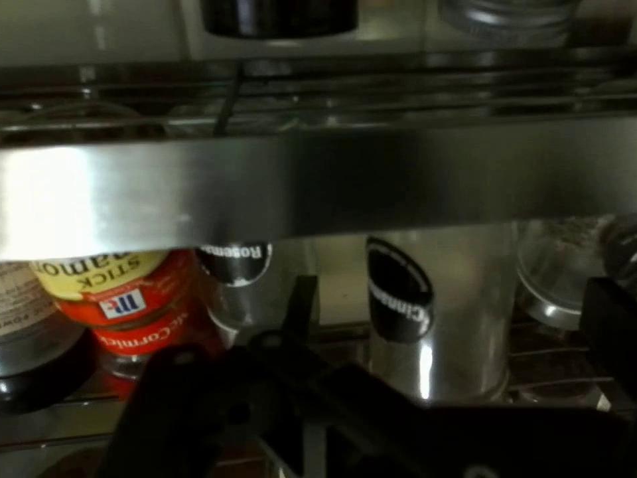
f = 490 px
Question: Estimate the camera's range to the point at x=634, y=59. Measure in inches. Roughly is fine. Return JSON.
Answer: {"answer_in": 7}

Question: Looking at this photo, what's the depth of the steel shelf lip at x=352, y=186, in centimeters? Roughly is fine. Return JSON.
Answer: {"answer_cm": 10}

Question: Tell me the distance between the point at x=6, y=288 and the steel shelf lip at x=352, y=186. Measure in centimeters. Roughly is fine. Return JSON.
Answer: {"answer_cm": 12}

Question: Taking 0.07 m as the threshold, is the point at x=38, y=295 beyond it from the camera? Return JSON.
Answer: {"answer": true}

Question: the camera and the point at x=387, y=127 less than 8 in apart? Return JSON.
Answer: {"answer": true}

